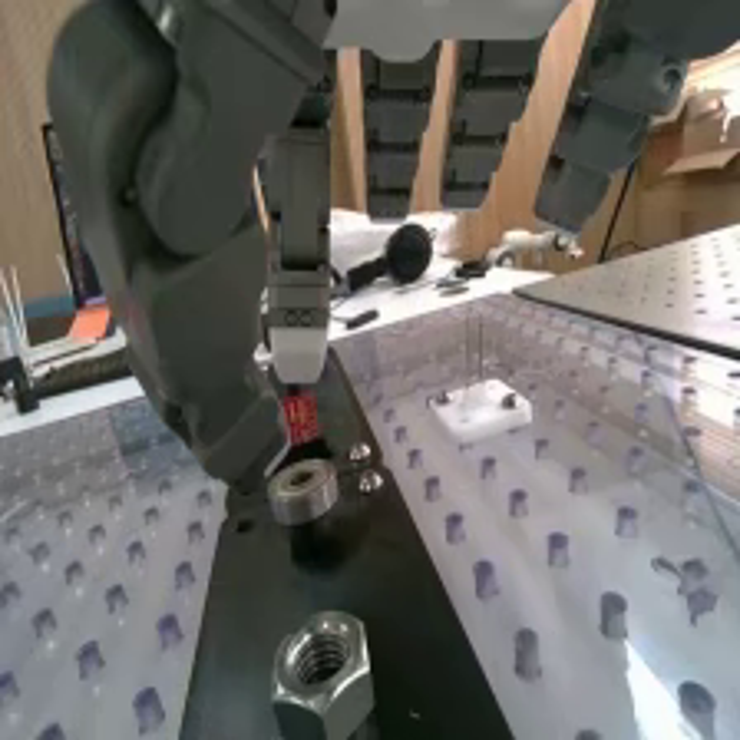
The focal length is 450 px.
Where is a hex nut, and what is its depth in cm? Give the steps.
Location: (338, 715)
Edges: (272, 675), (371, 675)
Apparent size = 371 - 272 = 99 px
Physical size: about 1.9 cm
Depth = focal length * physical size / apparent size = 450 * 1.9 / 99 = 8.6 cm
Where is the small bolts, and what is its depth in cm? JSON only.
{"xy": [371, 480], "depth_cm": 17.7}
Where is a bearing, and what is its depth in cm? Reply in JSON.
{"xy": [305, 490], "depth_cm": 14.7}
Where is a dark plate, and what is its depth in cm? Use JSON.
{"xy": [424, 668], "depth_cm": 10.3}
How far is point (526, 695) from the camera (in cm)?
10.3
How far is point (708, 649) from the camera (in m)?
0.102
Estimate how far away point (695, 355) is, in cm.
23.3
